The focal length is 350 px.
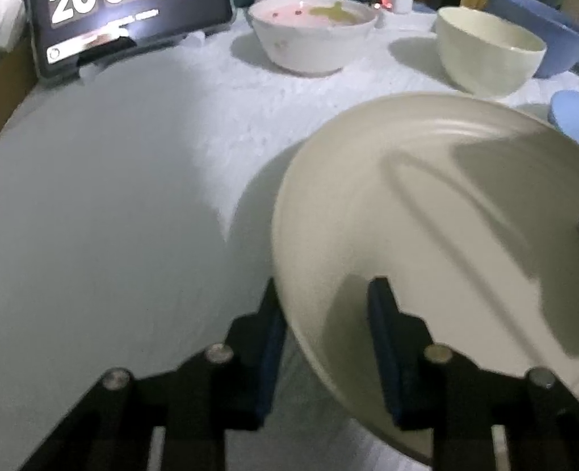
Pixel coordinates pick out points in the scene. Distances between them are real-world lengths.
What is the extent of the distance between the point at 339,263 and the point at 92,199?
0.169 metres

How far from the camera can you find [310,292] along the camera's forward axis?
0.122 m

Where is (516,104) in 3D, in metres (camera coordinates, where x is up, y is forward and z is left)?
(0.128, 0.277, -0.226)

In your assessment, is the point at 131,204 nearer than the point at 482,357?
No

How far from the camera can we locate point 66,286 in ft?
0.546

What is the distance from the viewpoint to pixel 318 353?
0.100 metres

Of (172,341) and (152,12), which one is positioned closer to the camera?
(172,341)

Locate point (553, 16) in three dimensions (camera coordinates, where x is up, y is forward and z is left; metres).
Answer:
(0.301, 0.309, -0.365)

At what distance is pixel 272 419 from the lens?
0.130 metres

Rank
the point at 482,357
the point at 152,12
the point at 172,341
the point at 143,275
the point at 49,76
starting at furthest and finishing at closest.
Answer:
the point at 152,12 → the point at 49,76 → the point at 143,275 → the point at 172,341 → the point at 482,357

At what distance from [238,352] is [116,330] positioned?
0.331 ft

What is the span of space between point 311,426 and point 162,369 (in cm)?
7.0

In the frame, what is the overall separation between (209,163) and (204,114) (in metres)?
0.062

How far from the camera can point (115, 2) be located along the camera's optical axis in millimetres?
295

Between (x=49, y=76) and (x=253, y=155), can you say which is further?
(x=49, y=76)

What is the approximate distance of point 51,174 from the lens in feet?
0.728

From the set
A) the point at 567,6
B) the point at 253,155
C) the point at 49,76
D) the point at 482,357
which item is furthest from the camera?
the point at 567,6

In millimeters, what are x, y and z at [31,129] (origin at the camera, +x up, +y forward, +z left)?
(94, 262, 258)

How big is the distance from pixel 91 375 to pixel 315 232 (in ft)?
0.417

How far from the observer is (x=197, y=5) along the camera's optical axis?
33.8 centimetres

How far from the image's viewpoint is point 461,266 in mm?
139

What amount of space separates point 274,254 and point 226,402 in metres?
0.056

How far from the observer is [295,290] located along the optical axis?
0.117 m
